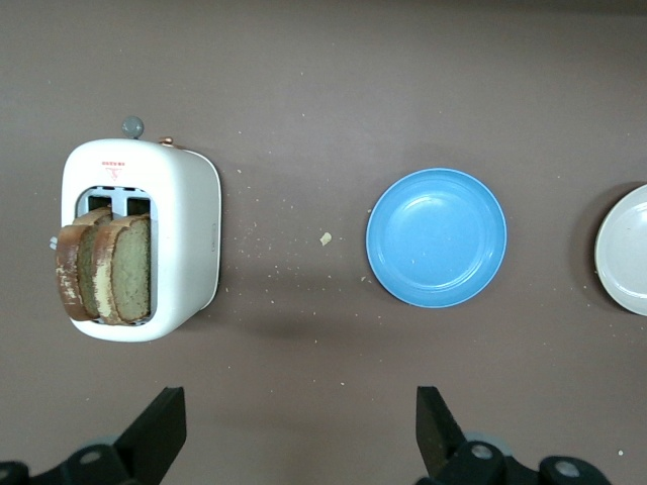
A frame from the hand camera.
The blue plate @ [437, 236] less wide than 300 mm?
Yes.
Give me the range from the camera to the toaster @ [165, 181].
0.408 m.
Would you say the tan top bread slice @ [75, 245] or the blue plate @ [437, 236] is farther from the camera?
The blue plate.
